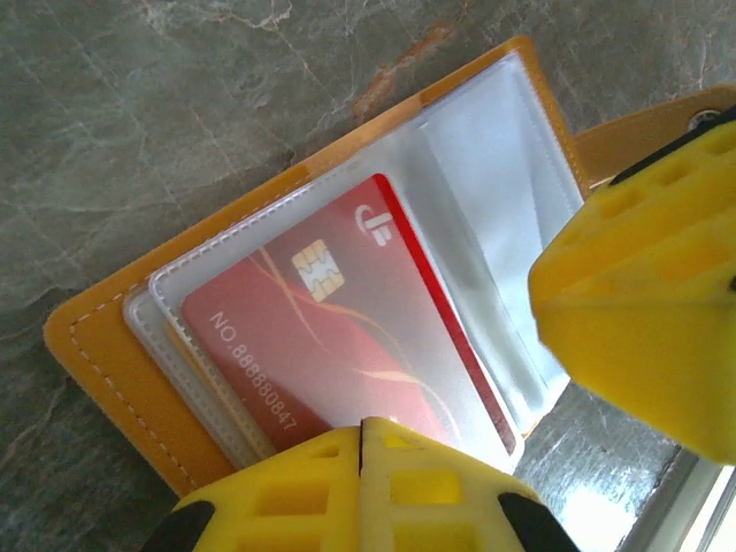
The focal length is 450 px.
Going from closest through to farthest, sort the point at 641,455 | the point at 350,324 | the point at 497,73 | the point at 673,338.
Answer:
the point at 673,338
the point at 350,324
the point at 497,73
the point at 641,455

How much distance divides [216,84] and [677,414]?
0.361 ft

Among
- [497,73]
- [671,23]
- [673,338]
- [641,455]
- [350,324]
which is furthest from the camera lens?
[671,23]

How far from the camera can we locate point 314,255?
9.1 cm

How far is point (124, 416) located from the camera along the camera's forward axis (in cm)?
7.6

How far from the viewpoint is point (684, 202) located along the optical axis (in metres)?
0.094

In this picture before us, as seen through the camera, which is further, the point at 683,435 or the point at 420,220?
the point at 420,220

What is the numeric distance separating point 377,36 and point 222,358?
97 millimetres

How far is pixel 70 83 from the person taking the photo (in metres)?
0.082

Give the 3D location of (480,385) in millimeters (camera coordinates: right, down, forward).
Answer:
(31, 28, 118)

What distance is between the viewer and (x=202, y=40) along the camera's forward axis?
9.7 centimetres

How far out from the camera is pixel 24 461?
7.3 centimetres

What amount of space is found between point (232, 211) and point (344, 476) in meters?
0.056

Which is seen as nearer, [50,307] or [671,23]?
[50,307]

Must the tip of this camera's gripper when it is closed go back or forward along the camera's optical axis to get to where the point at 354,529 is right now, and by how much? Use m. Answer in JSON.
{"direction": "back", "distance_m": 0.038}

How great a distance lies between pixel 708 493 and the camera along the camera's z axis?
210 millimetres

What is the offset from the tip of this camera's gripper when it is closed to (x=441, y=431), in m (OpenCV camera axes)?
(0.018, 0.003, 0.016)

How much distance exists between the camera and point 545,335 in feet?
0.312

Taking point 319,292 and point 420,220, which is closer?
point 319,292

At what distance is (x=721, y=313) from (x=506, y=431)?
0.071 m

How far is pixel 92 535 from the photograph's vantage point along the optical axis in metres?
0.078

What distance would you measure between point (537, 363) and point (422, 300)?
5.0cm

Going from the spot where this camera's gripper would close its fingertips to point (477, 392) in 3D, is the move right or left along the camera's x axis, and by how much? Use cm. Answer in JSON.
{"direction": "right", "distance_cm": 2.9}

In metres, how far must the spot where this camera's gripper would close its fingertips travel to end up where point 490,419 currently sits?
0.042

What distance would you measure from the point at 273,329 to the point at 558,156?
11.5 cm

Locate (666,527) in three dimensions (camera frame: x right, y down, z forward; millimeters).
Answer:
(126, 103, 185)

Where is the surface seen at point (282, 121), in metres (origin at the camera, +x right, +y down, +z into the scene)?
(-0.019, -0.036, 0.106)
